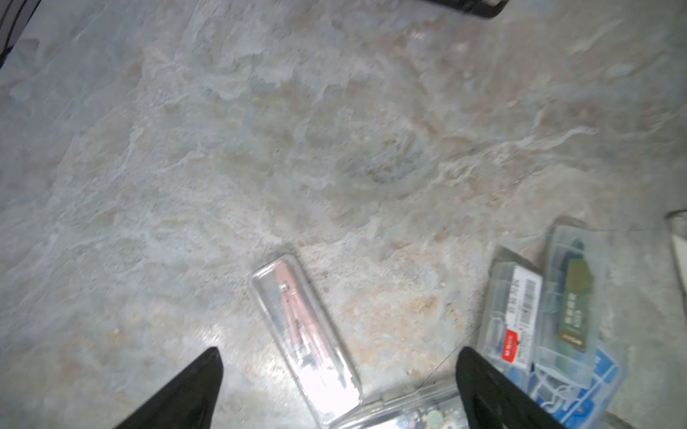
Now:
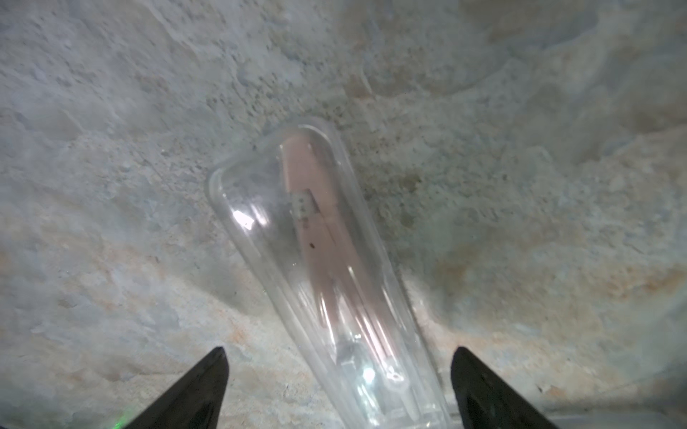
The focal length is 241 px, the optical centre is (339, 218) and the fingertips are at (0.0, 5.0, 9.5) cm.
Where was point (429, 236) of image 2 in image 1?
[336, 295]
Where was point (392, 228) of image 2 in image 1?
[320, 293]
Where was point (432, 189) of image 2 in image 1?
[333, 275]
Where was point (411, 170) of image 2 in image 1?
[324, 269]
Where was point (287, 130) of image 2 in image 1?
[276, 259]
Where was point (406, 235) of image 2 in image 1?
[326, 296]
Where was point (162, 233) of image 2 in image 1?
[216, 310]
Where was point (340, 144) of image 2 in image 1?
[296, 263]
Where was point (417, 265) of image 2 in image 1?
[334, 310]
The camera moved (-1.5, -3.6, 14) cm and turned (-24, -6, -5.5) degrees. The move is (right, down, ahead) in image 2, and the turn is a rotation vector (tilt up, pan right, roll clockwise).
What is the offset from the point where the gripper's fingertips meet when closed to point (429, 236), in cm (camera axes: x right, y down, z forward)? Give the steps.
Same point in image 1: (336, 295)
Lens distortion: small
Corrected for the turn = (336, 295) rotated by (24, 6, 5.5) degrees = (359, 192)
Disparity in x = 359 − 429 = -70 px
Pixels from centre = 359 − 339 = 20 px
Depth = (focal length × move right − pixels from centre × move ahead) ÷ disparity = (241 × (-1.5) − 20 × 14) ÷ (-70) = (-361.5 − 280) ÷ (-70) = -641.5 ÷ (-70) = 9.2 cm
Right of the camera = (x − centre x) × depth ÷ focal length = (429 − 339) × 9.2 ÷ 241 = 3.4 cm
Down from the camera = (y − centre y) × depth ÷ focal length = (236 − 218) × 9.2 ÷ 241 = 0.7 cm
Offset = (right, down, depth) − fingertips = (3.4, 0.7, 9.2) − (0.0, 5.0, 9.5) = (3.4, -4.3, -0.3) cm
Between the fingers? no
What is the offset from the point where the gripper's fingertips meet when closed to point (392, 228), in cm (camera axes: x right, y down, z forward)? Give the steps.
Same point in image 1: (320, 293)
Lens distortion: small
Corrected for the turn = (320, 293) rotated by (24, 6, 5.5) degrees = (344, 189)
Disparity in x = 344 − 392 = -48 px
Pixels from centre = 344 − 339 = 5 px
Depth = (focal length × move right − pixels from centre × move ahead) ÷ disparity = (241 × (-1.5) − 5 × 14) ÷ (-48) = (-361.5 − 70) ÷ (-48) = -431.5 ÷ (-48) = 9.0 cm
Right of the camera = (x − centre x) × depth ÷ focal length = (392 − 339) × 9.0 ÷ 241 = 2.0 cm
Down from the camera = (y − centre y) × depth ÷ focal length = (228 − 218) × 9.0 ÷ 241 = 0.4 cm
Offset = (right, down, depth) − fingertips = (2.0, 0.4, 9.0) − (0.0, 5.0, 9.5) = (2.0, -4.6, -0.5) cm
Between the fingers? no
